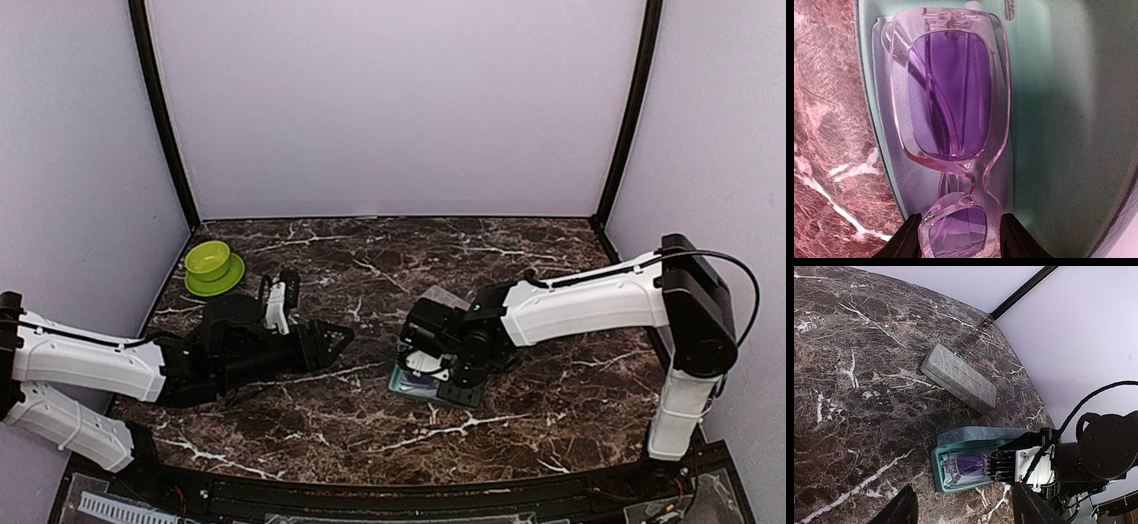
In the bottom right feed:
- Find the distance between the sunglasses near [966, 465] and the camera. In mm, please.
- 255mm
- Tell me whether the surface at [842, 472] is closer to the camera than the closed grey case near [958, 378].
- yes
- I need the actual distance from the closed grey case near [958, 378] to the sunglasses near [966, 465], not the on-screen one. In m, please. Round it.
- 0.15m
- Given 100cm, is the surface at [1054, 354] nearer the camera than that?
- yes
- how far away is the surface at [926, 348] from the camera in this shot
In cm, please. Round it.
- 37cm
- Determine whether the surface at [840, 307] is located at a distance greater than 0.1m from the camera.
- yes
